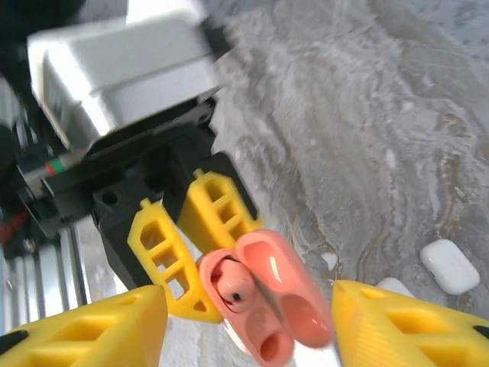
Input: Is the earbud narrower than 30 millimeters or not? Answer yes or no.
Output: yes
Input: Hey, the place where the peach charging case near x=267, y=328 is: how would the earbud near x=234, y=286 have to move to get there, in the camera's left/right, up/down and forward/back?
Output: right: 14 millimeters; down: 22 millimeters; forward: 10 millimeters
